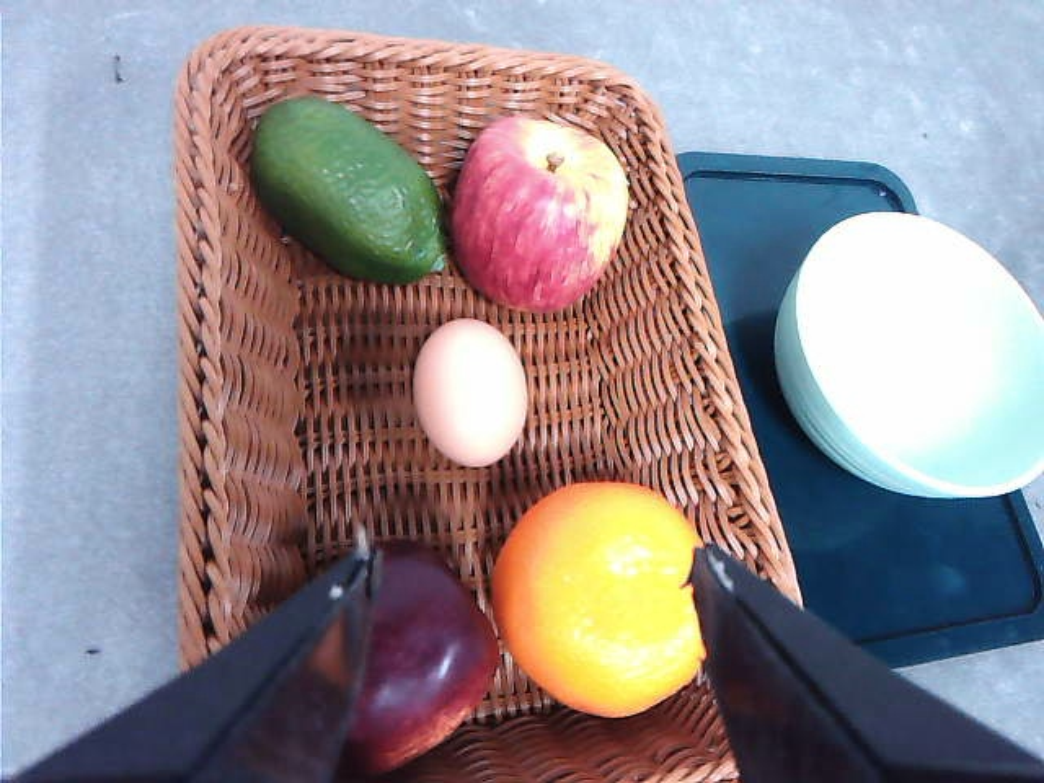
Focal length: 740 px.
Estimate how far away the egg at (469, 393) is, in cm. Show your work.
Real span ≈ 5.6 cm
Opposite edges: (469, 320), (469, 465)
Span in pixels = 465 − 320 = 145 px
Depth = focal length × real span ÷ span in pixels = 740 × 5.6 ÷ 145 = 28.6 cm
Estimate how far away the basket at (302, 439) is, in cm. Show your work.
Real span ≈ 23.2 cm
Opposite edges: (423, 41), (487, 608)
Span in pixels = √((487 − 423)² + (608 − 41)²) = 571 px
Depth = focal length × real span ÷ span in pixels = 740 × 23.2 ÷ 571 = 30.1 cm
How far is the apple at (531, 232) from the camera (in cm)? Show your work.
Real span ≈ 7.4 cm
Opposite edges: (508, 303), (566, 128)
Span in pixels = √((566 − 508)² + (303 − 128)²) = 184 px
Depth = focal length × real span ÷ span in pixels = 740 × 7.4 ÷ 184 = 29.8 cm
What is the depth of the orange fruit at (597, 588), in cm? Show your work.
Real span ≈ 7.5 cm
Opposite edges: (594, 483), (601, 714)
Span in pixels = √((601 − 594)² + (714 − 483)²) = 231 px
Depth = focal length × real span ÷ span in pixels = 740 × 7.5 ÷ 231 = 24.0 cm
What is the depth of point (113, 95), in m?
0.334
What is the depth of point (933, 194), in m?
0.464
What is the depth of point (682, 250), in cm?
30.9
